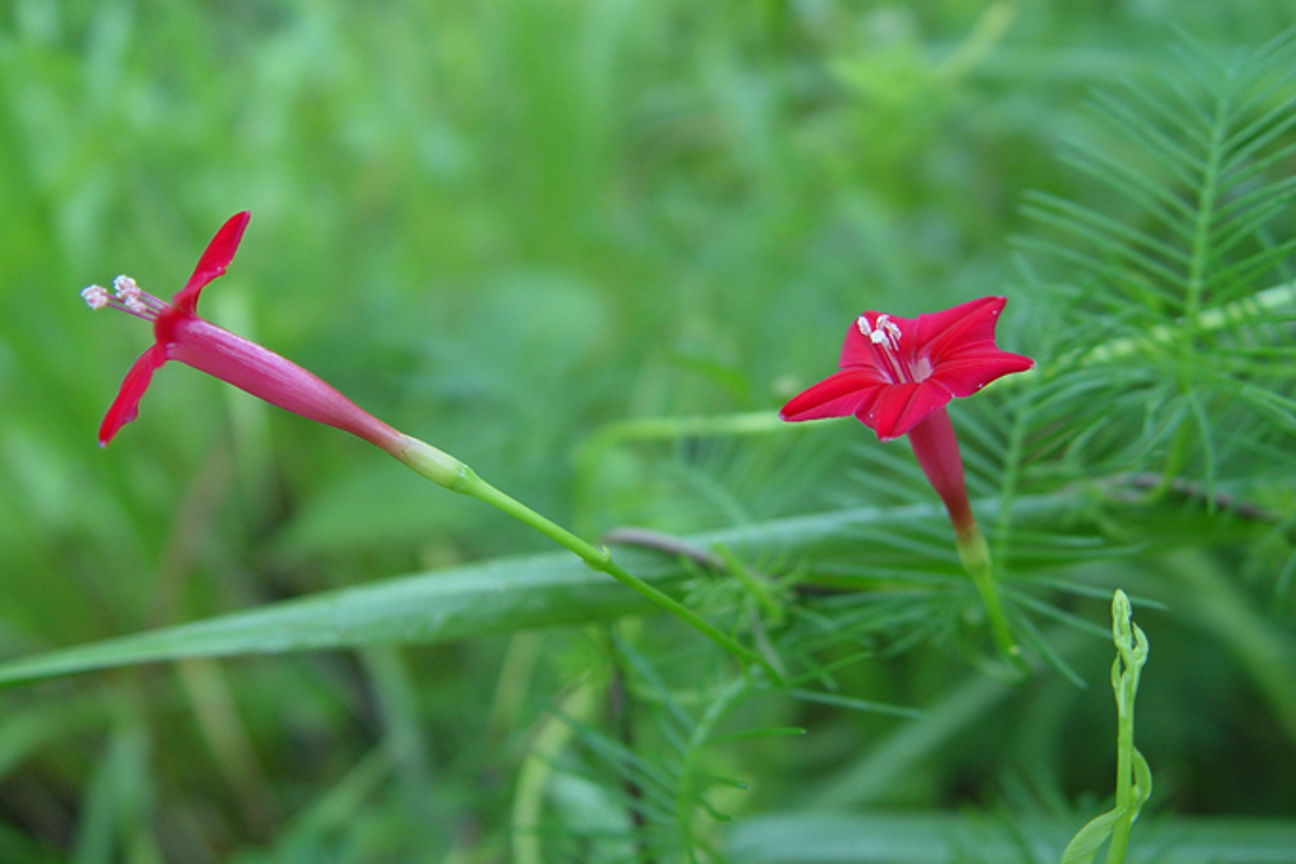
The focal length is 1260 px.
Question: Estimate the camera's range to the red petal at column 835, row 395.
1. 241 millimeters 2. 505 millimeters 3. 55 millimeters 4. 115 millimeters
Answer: 4

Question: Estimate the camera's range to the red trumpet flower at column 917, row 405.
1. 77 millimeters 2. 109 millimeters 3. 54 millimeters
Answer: 2

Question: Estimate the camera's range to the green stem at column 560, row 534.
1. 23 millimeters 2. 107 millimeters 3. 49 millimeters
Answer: 2

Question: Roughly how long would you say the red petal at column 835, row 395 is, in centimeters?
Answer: 1.0 centimeters

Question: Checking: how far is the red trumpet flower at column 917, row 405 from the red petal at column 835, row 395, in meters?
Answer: 0.009 meters

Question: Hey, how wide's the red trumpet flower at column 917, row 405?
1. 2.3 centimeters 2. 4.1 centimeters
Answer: 1

